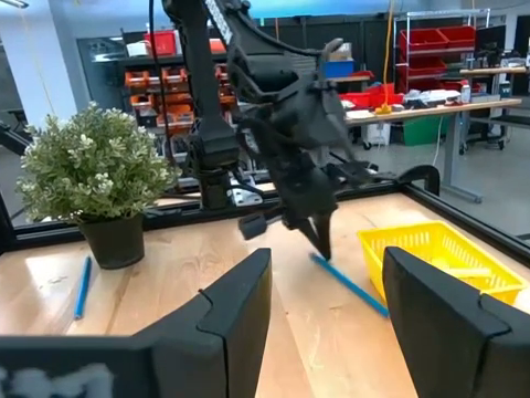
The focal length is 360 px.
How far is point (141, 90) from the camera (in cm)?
224.6
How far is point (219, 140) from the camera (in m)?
0.61
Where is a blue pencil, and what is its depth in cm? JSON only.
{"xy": [87, 260], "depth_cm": 53.4}
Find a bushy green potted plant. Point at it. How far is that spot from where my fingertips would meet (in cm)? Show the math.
Where the fingertips would meet: pixel (327, 260), depth ≈ 10.9 cm
Bushy green potted plant: pixel (97, 176), depth ≈ 42.5 cm
Forward = object depth - fingertip depth = 42.5 - 10.9 = 31.6 cm
Right of the fingertips ≈ -24.6 cm
Down from the fingertips ≈ -4.7 cm
Straight-line distance = √(forward² + right² + down²) = √(31.6² + (-24.6)² + (-4.7)²) = 40.3 cm
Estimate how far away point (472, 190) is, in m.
3.13
